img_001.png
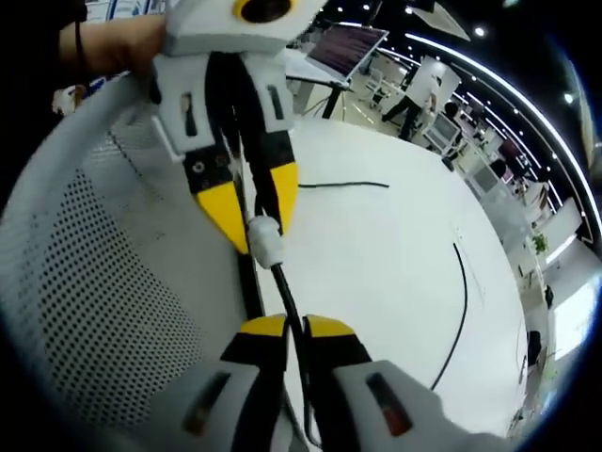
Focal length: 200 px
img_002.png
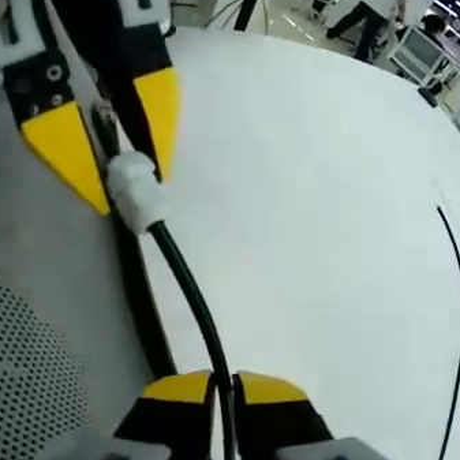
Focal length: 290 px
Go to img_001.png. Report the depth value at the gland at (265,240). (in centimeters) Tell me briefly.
The camera is 10.9 cm from the gland at (265,240).
